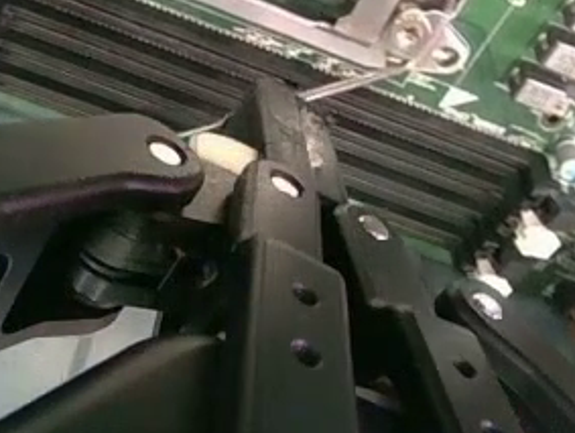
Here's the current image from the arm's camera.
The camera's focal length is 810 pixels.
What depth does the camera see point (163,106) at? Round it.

Approx. 20 cm

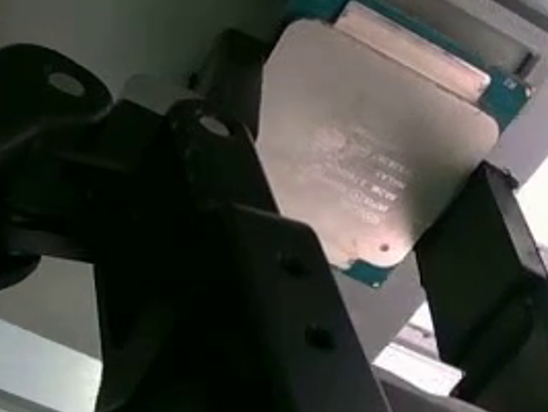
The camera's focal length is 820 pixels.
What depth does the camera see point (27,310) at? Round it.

Approx. 21 cm

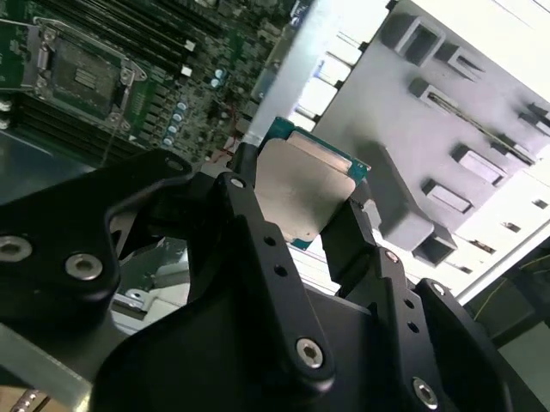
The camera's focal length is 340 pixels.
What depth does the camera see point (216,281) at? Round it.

Approx. 9 cm

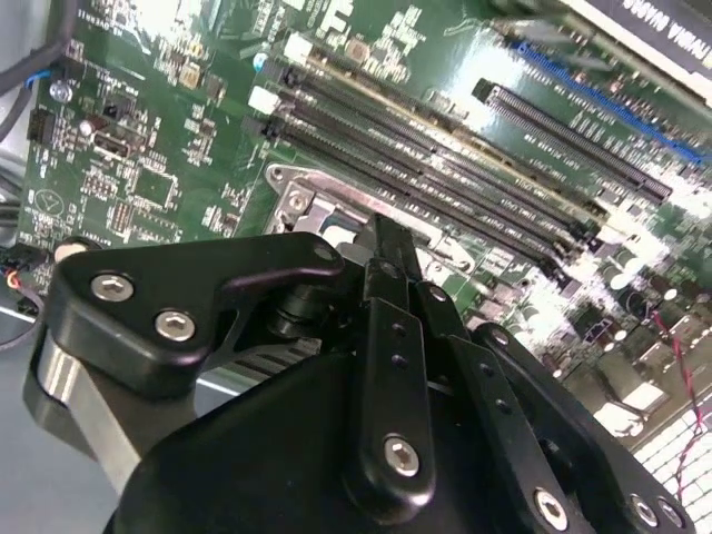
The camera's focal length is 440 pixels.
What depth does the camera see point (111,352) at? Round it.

Approx. 7 cm

